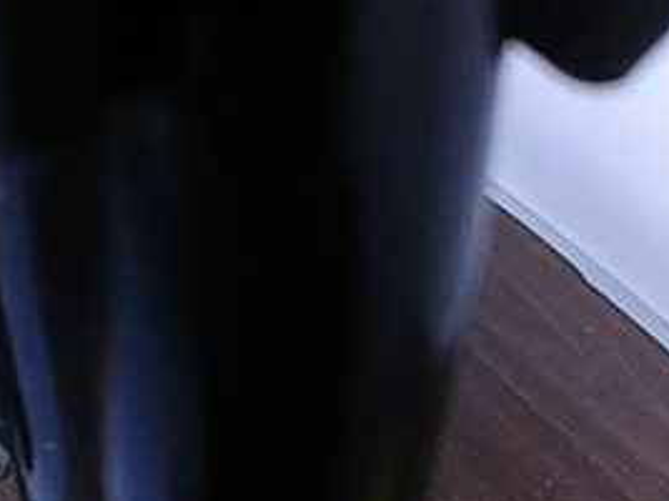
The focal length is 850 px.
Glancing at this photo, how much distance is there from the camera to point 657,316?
0.460 meters

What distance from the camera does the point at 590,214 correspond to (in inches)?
18.70

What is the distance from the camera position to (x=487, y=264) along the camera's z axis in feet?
1.476

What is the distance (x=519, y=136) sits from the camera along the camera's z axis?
1.616ft

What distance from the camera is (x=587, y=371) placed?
41.0 cm

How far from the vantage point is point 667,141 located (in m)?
0.422

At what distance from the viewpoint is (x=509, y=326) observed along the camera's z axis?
16.61 inches

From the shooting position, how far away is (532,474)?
363 mm

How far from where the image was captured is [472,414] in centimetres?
38.1
